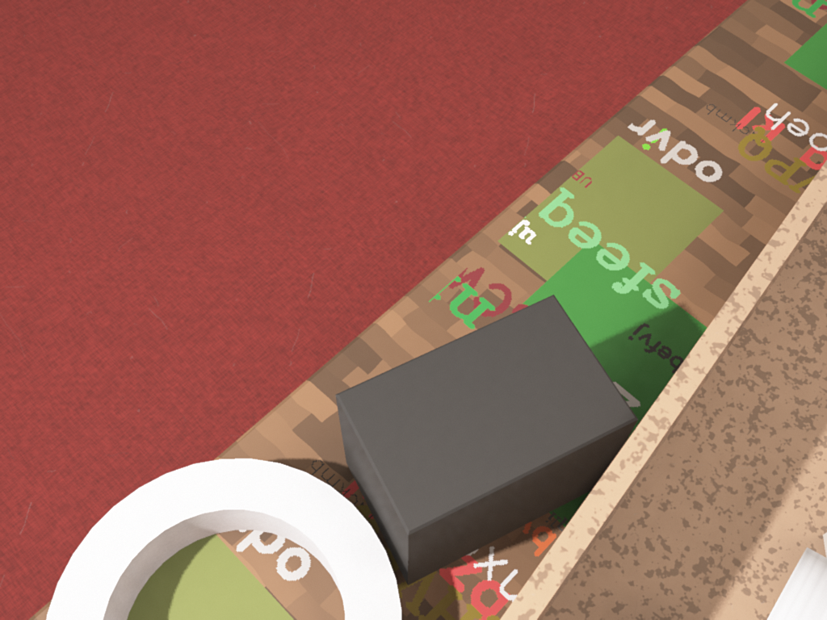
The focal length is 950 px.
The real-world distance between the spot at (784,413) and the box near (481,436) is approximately 5.4in.
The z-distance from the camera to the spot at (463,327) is 14.8in.
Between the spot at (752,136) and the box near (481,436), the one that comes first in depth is the box near (481,436).
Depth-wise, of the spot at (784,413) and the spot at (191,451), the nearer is the spot at (784,413).
